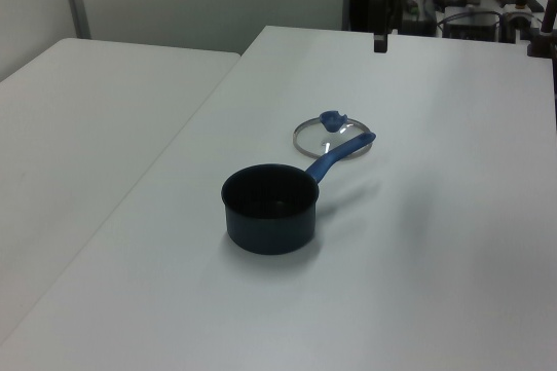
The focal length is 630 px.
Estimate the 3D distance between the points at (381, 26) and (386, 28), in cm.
2.5
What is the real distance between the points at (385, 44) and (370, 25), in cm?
5.3
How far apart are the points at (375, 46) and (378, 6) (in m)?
0.077
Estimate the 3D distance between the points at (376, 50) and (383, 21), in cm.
6.4
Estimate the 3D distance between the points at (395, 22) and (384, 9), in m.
0.130
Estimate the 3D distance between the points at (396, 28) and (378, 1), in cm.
14.7
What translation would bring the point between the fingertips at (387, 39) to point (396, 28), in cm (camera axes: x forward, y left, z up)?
2.7, -2.1, 2.7
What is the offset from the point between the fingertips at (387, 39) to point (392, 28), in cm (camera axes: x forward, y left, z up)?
3.0, -1.5, 2.8
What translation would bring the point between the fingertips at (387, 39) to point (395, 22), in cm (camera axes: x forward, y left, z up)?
2.0, -1.8, 3.6
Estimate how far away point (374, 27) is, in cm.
101.2
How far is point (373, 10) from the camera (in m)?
0.995
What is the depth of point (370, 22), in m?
1.005
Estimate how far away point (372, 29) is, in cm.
101.2
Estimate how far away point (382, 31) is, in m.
1.004
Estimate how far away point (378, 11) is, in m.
0.997
